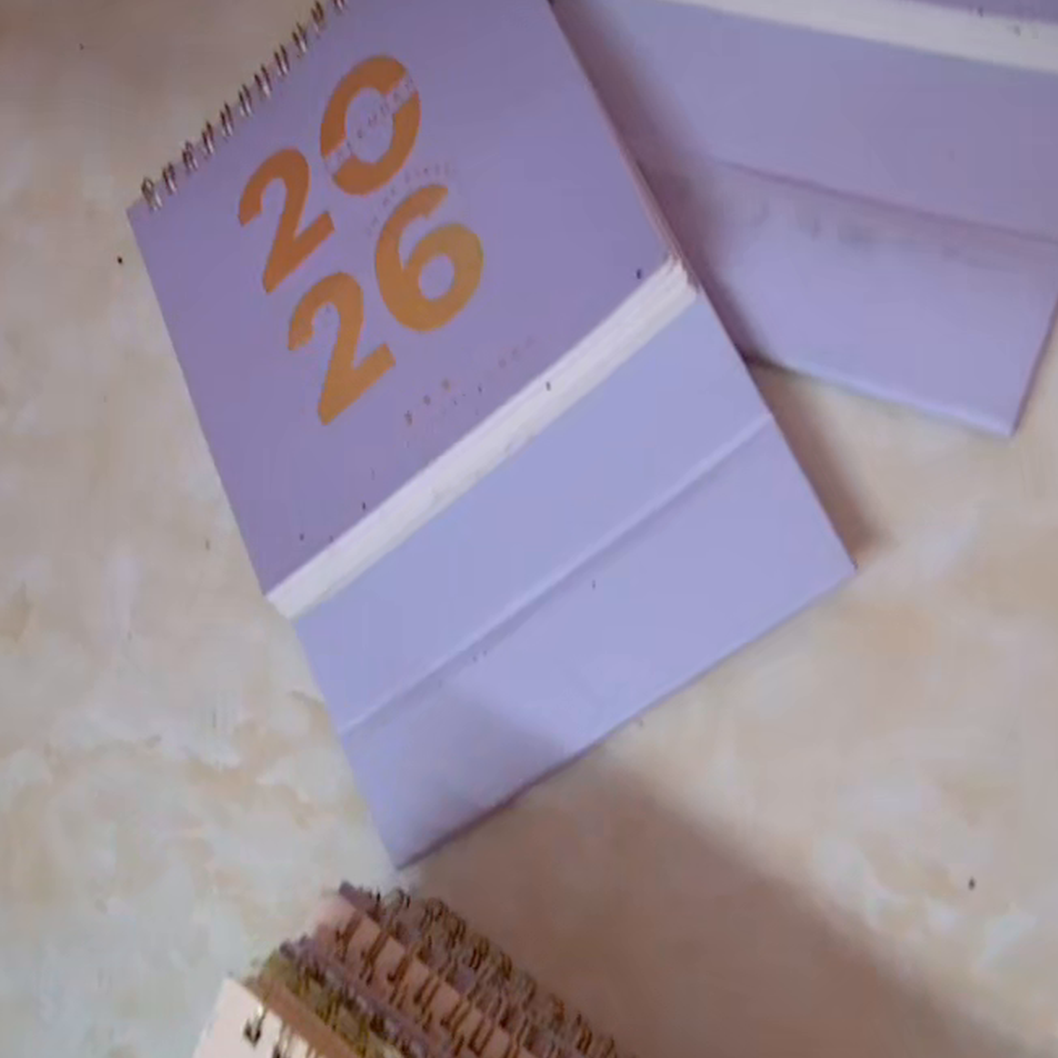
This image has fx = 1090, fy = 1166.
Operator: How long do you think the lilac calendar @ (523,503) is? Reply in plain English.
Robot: It measures roughly 21.5 centimetres.
